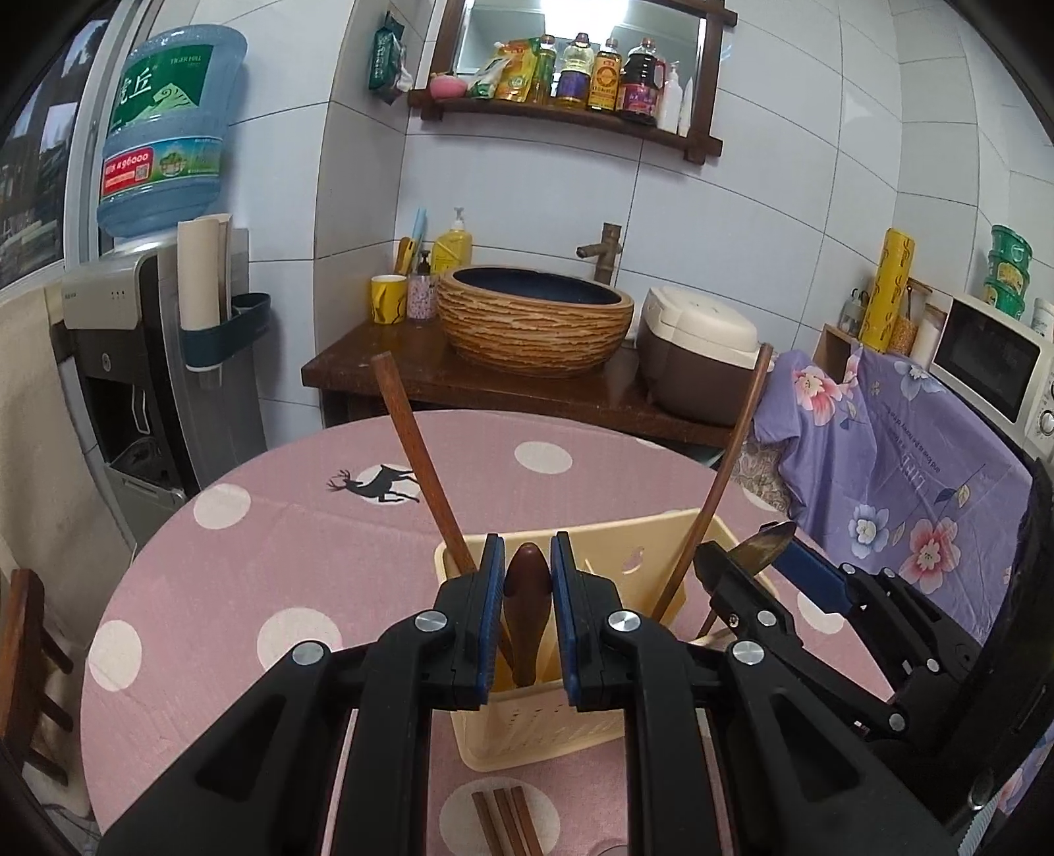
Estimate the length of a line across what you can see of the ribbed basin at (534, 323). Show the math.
Actual size ≈ 34.2 cm
Edges: (436, 308), (624, 337)
Apparent size = √((624 − 436)² + (337 − 308)²) = 190 px
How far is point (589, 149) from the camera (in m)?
0.788
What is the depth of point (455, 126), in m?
0.764
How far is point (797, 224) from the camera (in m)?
0.821
